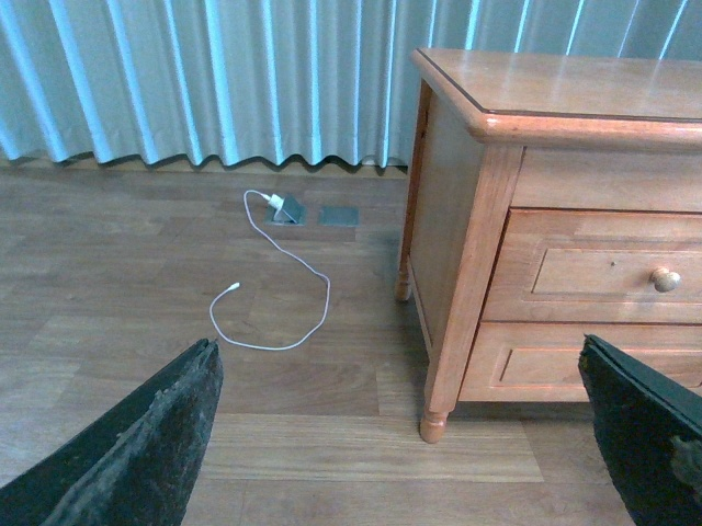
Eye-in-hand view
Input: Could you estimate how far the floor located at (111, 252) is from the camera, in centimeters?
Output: 113 cm
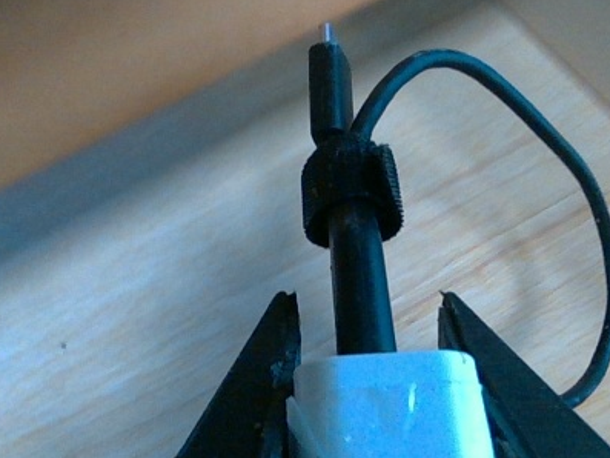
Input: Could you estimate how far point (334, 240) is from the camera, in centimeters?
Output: 10 cm
